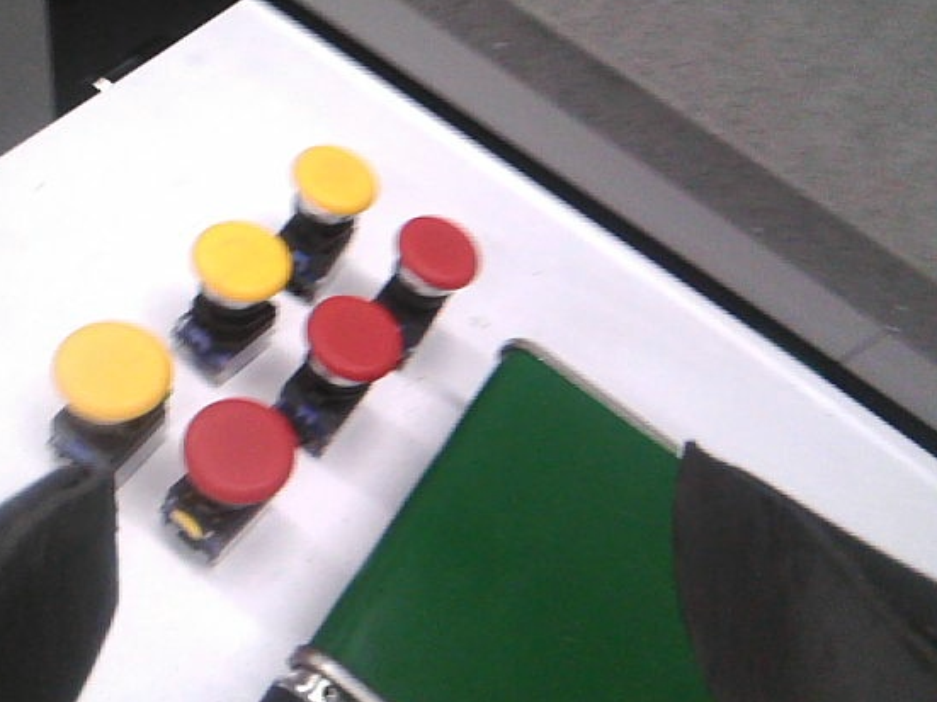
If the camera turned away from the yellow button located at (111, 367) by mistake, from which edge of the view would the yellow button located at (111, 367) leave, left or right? left
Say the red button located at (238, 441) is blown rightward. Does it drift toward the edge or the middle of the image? the middle
